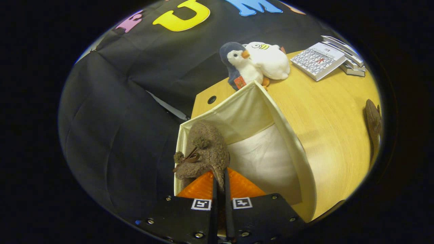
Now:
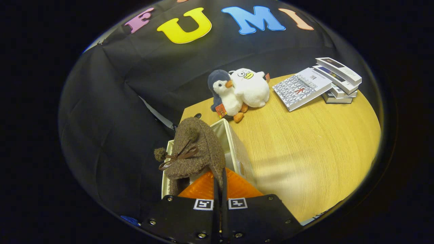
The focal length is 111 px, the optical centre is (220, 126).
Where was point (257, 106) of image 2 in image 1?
[280, 78]
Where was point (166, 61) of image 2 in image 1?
[168, 49]
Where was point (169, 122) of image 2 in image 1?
[181, 114]
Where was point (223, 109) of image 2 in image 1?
[243, 82]
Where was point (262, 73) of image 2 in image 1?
[277, 46]
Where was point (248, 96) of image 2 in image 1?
[268, 66]
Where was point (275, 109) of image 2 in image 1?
[300, 80]
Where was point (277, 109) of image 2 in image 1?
[302, 80]
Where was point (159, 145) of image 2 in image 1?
[174, 139]
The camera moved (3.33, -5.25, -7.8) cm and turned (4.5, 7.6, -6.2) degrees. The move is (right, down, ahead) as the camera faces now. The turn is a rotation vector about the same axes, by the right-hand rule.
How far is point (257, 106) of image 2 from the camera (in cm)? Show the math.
Same point in image 1: (280, 78)
Lens distortion: too large to triangulate
Depth by eye: about 44.2 cm
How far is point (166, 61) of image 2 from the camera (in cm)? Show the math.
Same point in image 1: (168, 49)
Lens distortion: too large to triangulate
Depth by eye: about 53.2 cm
